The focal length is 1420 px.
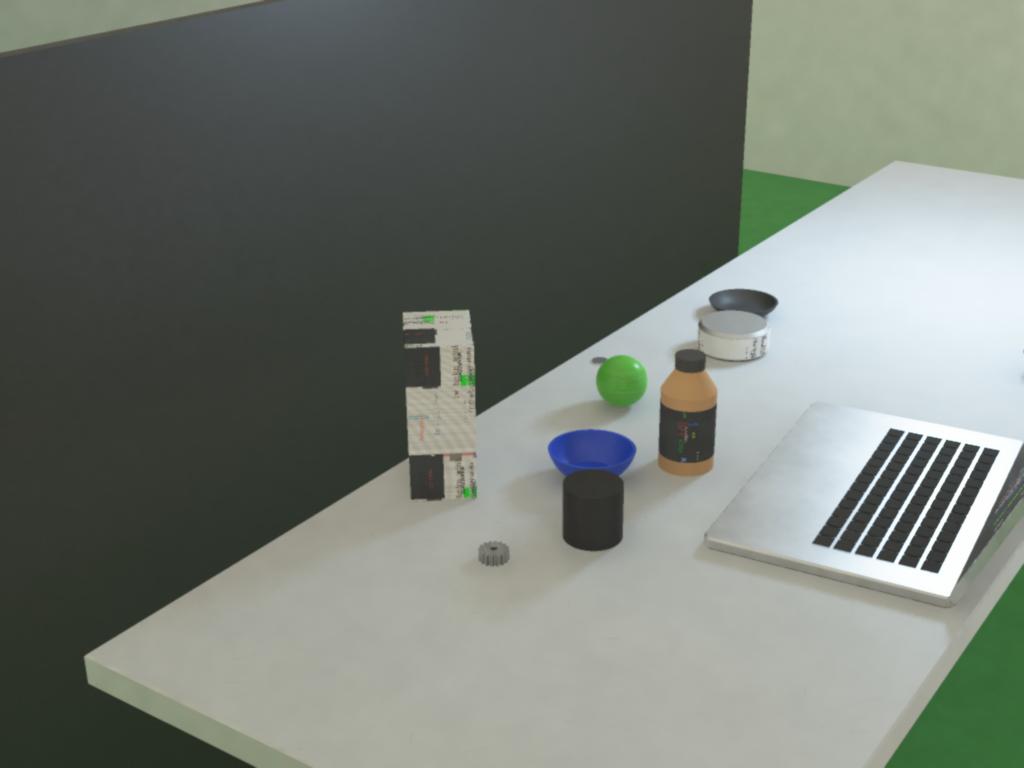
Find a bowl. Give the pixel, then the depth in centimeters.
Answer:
(591, 451), 143.6 centimeters

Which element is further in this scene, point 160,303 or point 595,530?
point 160,303

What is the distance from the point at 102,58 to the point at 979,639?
159.1cm

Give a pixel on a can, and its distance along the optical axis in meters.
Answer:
(733, 336), 1.654 meters

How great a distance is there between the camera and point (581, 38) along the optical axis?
6.860ft

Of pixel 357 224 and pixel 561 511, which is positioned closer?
pixel 561 511

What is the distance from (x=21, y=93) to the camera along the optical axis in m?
1.316

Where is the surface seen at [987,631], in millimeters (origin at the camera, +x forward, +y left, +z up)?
(2260, -754, -393)

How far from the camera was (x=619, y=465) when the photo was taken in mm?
1368

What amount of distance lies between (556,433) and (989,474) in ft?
1.424

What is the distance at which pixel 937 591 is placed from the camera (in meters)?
1.191

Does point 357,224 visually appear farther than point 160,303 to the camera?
Yes

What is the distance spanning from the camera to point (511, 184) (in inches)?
79.71

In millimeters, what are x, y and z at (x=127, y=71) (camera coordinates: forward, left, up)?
(1412, 381, 310)

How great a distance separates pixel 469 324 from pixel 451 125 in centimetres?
59.7

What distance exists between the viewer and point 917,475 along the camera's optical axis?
4.525ft

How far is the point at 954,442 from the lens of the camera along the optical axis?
1.442 metres

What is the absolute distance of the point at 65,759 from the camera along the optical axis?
1.553 m

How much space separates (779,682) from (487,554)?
28.8cm
